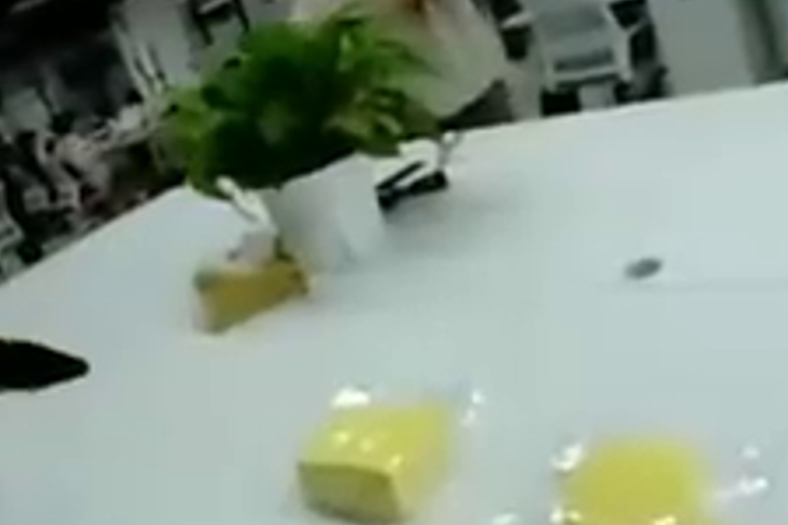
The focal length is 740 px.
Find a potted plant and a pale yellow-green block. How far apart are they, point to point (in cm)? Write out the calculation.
Potted plant: at (288, 124), depth ≈ 85.4 cm
Pale yellow-green block: at (372, 456), depth ≈ 45.3 cm
Difference across the image ≈ 27.6 cm
Depth difference = 85.4 - 45.3 = 40.1 cm
Distance = √(difference across the image² + depth difference²) = √(27.6² + 40.1²) = 48.7 cm
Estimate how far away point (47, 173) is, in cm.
557.0
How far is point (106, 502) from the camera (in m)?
0.601
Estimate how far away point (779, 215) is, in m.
0.599
